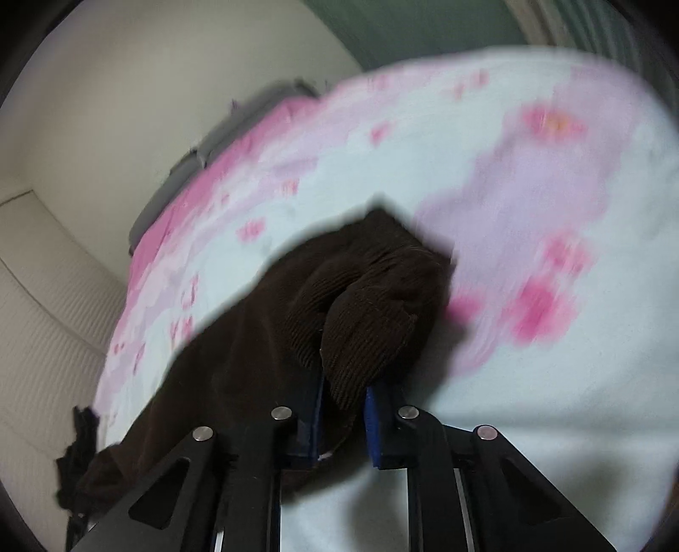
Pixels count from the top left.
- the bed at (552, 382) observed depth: 89 millimeters.
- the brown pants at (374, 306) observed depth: 105 millimeters.
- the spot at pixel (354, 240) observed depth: 155 millimeters.
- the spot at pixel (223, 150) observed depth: 1522 millimeters.
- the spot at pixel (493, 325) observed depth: 131 millimeters.
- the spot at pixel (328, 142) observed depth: 416 millimeters.
